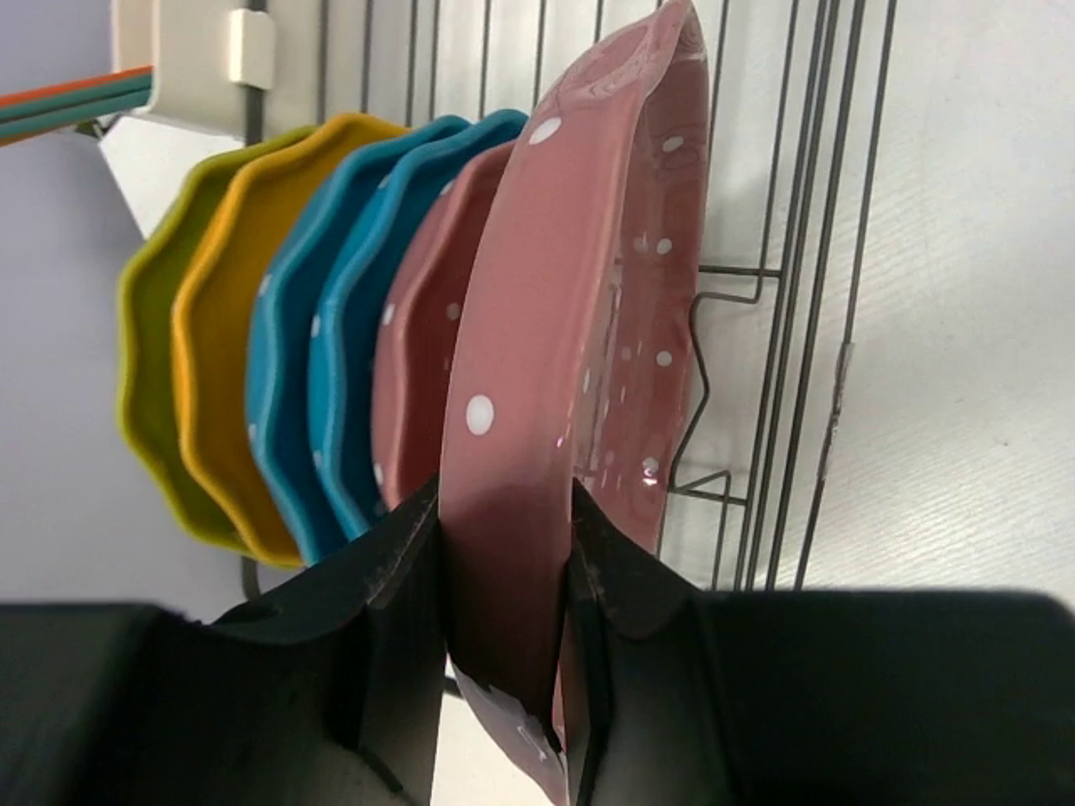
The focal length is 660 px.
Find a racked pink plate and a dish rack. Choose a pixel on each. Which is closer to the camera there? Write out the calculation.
Racked pink plate: pixel (415, 343), depth ~ 18.3 cm
Dish rack: pixel (800, 66), depth ~ 30.1 cm
Depths: 18.3 < 30.1
Closer: racked pink plate
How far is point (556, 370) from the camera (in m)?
0.10
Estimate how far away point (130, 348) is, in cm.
22.5
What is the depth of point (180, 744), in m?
0.04
